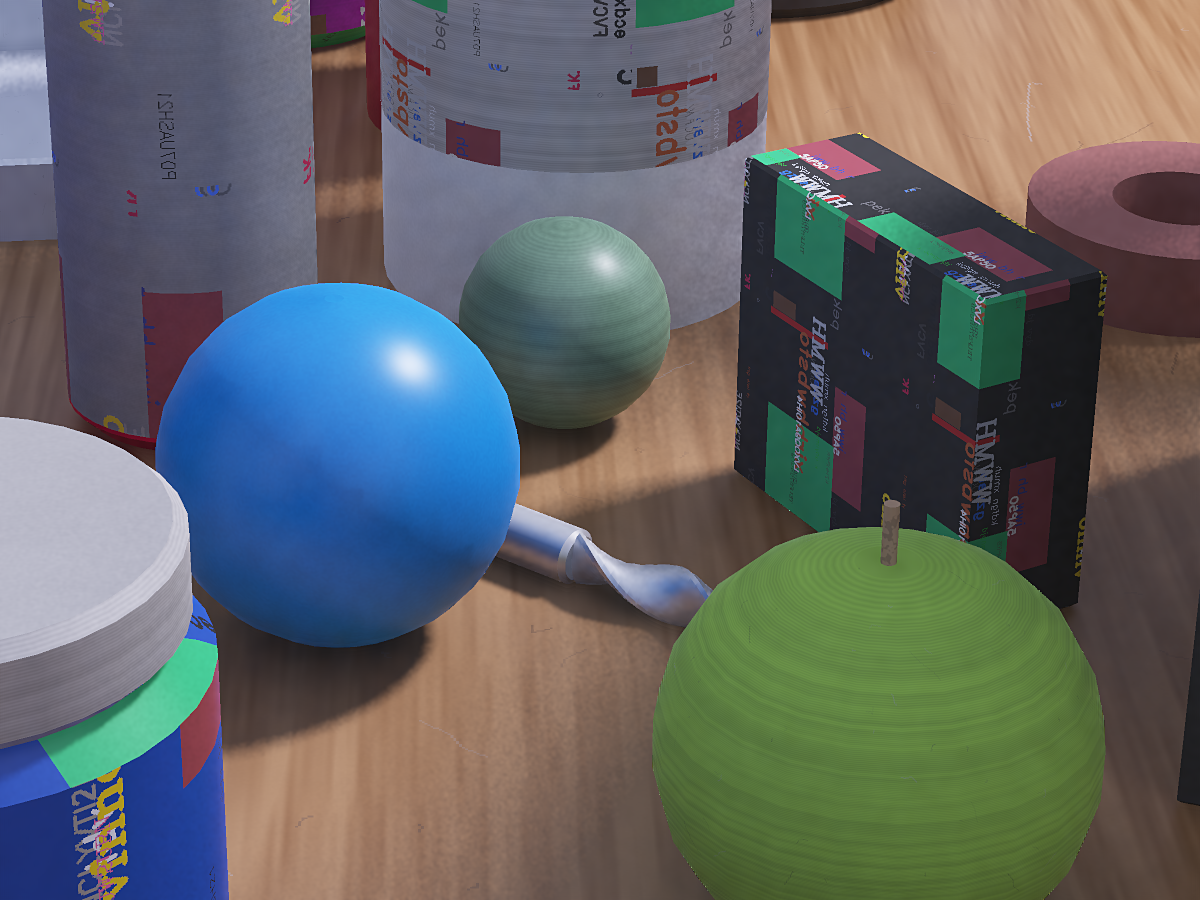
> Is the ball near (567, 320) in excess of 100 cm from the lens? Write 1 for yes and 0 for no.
0
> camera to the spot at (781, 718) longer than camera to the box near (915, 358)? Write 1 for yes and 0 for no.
0
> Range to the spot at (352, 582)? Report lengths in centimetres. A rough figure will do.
58 cm.
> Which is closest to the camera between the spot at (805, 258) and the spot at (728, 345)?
The spot at (805, 258).
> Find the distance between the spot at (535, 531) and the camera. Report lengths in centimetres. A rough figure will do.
64 cm.
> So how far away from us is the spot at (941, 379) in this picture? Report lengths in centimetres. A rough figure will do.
61 cm.
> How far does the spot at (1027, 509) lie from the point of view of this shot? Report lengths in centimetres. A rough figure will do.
62 cm.
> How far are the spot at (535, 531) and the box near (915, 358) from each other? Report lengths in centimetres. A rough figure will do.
8 cm.
